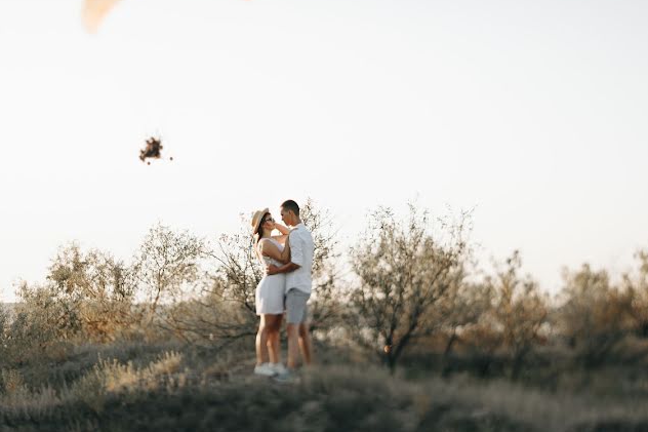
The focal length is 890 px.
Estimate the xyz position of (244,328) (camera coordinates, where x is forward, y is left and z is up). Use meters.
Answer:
(21.04, 1.89, -2.67)

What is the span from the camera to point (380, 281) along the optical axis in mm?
18464

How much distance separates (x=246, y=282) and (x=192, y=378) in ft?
18.0

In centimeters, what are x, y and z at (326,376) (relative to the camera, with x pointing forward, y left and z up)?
(1523, -4, -273)

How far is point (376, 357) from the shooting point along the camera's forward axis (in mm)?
17522

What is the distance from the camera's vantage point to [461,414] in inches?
531

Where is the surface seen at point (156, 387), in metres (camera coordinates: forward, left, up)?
(16.65, 3.16, -3.22)

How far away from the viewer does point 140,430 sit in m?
15.3

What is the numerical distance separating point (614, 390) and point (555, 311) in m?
2.39

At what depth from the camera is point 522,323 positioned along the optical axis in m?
16.3

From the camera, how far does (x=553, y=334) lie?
15902 mm

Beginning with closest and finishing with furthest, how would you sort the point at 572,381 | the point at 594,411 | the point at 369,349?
the point at 594,411
the point at 572,381
the point at 369,349

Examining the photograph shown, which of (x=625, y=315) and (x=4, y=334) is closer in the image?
(x=625, y=315)

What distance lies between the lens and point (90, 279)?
103ft

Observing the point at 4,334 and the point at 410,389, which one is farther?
the point at 4,334

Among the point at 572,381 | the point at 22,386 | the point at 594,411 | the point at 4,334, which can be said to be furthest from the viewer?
the point at 4,334

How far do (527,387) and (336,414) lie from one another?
322 cm

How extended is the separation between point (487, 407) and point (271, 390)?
3.82m

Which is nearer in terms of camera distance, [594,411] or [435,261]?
[594,411]

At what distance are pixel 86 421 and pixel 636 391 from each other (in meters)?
9.13

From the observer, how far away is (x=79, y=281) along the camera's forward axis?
31328mm

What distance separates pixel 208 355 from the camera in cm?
1967

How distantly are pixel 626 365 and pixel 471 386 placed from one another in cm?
248
